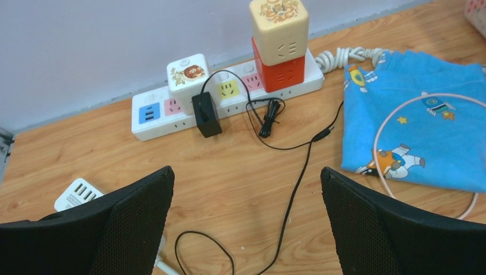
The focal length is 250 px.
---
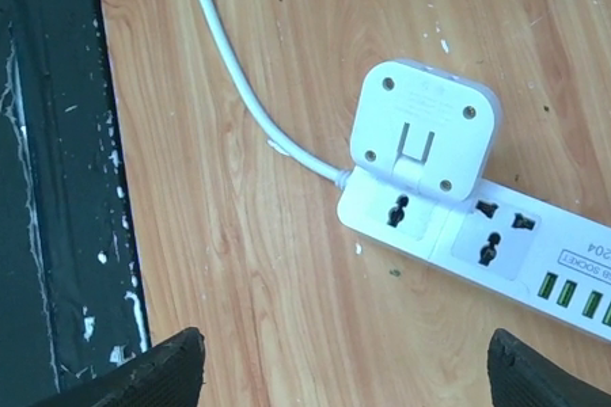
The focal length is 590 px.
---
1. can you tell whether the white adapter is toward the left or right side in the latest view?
right
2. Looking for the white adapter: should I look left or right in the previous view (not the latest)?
left
